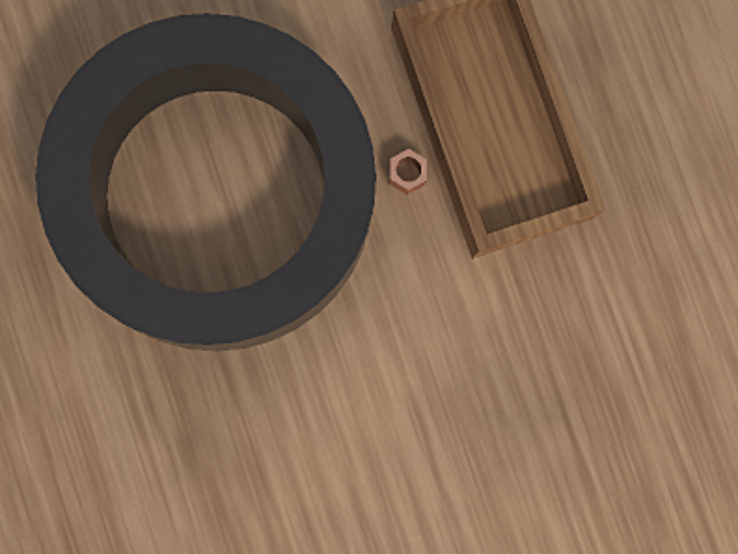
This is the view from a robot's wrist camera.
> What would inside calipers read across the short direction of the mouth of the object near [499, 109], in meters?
0.038
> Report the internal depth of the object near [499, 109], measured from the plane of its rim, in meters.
0.009
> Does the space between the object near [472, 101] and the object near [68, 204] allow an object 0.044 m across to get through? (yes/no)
no
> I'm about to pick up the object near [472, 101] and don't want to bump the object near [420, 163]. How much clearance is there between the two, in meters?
0.005
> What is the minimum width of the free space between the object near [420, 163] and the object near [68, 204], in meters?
0.006
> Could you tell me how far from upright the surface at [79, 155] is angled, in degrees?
90
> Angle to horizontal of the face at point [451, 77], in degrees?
0
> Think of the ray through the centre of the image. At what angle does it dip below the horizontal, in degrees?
80
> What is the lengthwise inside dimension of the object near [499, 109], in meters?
0.080
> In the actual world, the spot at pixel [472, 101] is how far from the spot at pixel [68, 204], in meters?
0.143
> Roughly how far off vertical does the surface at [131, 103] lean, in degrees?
1
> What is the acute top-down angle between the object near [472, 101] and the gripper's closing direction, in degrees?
72
